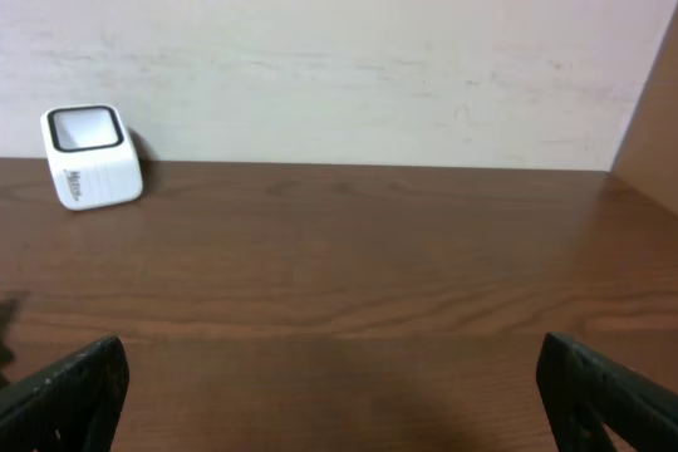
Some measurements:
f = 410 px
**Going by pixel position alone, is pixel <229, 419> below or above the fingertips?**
below

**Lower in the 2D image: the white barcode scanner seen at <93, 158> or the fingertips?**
the fingertips

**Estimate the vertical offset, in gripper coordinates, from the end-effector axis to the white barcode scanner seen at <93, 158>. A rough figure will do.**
0.05 meters down

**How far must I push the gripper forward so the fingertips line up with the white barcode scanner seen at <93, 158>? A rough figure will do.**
0.36 meters

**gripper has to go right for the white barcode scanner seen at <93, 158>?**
nope

